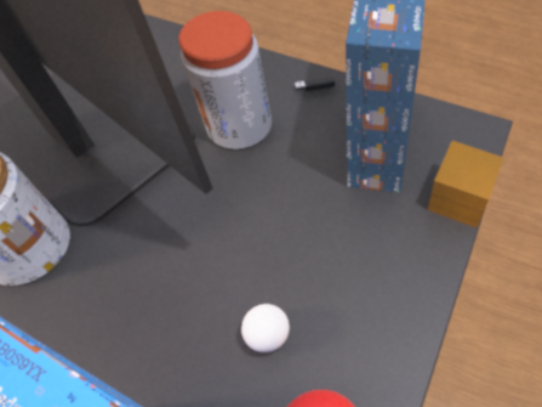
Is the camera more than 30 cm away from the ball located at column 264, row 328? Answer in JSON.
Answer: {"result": true}
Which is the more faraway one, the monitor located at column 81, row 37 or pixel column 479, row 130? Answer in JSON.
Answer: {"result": "pixel column 479, row 130"}
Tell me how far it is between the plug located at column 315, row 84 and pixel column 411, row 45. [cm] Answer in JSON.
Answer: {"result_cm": 26.2}
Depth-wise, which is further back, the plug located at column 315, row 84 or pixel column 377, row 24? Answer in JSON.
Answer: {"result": "plug located at column 315, row 84"}
